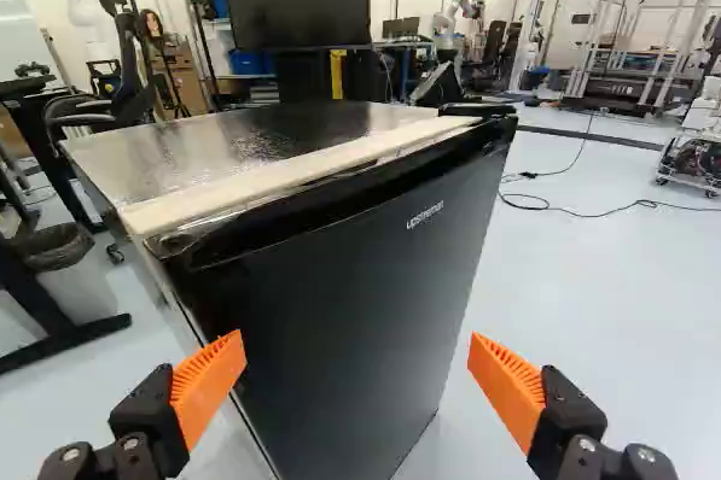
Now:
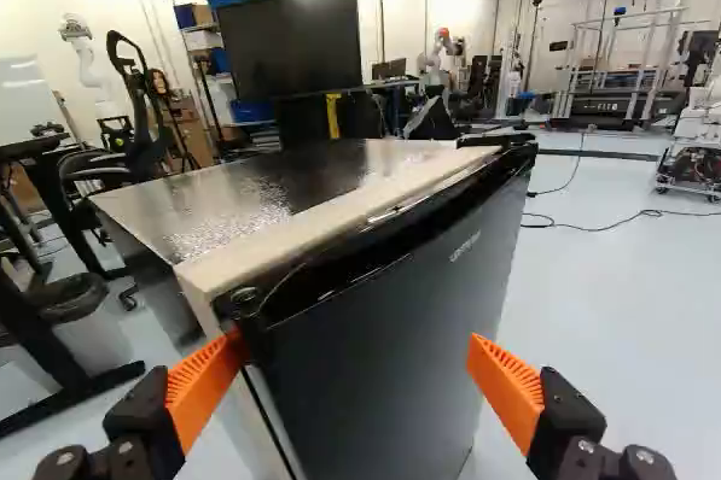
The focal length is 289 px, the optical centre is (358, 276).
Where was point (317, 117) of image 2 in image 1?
[319, 75]
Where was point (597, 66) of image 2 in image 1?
[617, 45]
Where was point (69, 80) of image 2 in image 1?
[58, 17]
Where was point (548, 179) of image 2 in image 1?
[551, 160]
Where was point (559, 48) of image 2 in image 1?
[582, 21]
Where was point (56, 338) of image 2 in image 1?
[41, 286]
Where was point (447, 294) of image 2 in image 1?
[404, 261]
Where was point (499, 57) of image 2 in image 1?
[519, 24]
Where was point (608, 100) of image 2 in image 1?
[623, 82]
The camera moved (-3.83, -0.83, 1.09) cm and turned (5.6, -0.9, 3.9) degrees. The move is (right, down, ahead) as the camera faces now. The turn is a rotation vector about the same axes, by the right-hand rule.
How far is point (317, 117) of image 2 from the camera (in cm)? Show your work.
Same point in image 1: (319, 75)
Lens distortion: small
Corrected for the turn = (319, 75) rotated by (-5.6, 0.9, -3.9) degrees = (314, 117)
Parallax in x = 314 - 317 = -3 px, too small to triangulate
Depth ~ 374.8 cm
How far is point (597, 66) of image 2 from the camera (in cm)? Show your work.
Same point in image 1: (617, 45)
Lens distortion: too large to triangulate
Depth ~ 524.9 cm
